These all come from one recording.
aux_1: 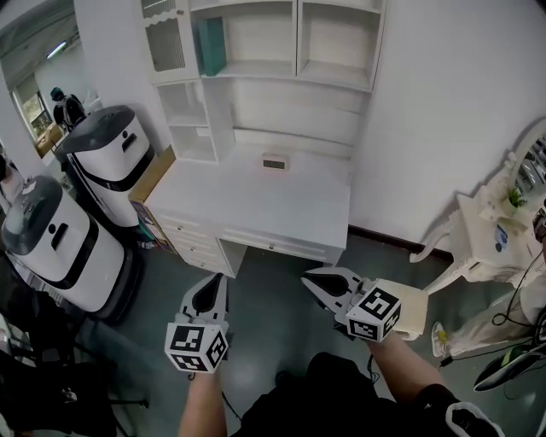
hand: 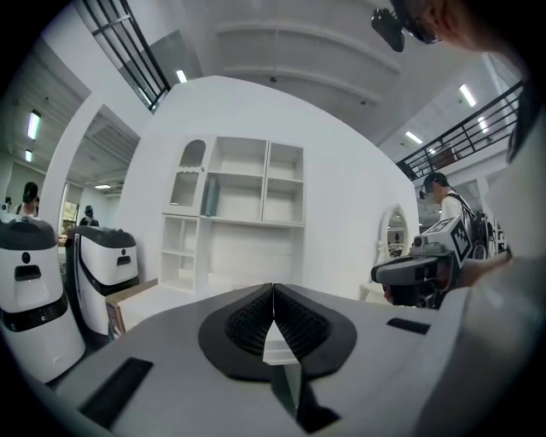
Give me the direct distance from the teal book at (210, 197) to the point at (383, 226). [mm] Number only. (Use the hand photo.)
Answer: 1630
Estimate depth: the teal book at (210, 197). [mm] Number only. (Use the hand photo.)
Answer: 781
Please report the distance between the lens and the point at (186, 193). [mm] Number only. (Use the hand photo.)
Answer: 817
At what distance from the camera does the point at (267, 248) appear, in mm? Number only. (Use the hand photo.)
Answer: 1067
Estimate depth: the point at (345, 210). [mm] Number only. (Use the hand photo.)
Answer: 1147
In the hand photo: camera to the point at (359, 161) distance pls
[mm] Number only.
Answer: 1277
